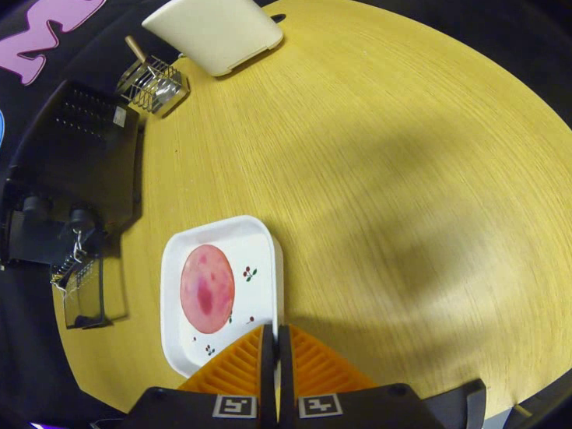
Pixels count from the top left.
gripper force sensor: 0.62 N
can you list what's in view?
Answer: there's a wooden table, a white tray with a pink oval piece on it, a black appliance-like object, a small wire basket, a white container-like object, a pink letter-like shape, and the orange and black gripper fingers.
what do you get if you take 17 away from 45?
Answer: 45 minus 17 is 28.
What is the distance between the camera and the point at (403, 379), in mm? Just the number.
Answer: 124
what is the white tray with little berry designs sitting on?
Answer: a yellowish wooden table
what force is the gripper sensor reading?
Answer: 0.62 N
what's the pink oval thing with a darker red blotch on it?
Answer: looks like a slice of meat or sausage, maybe a toy
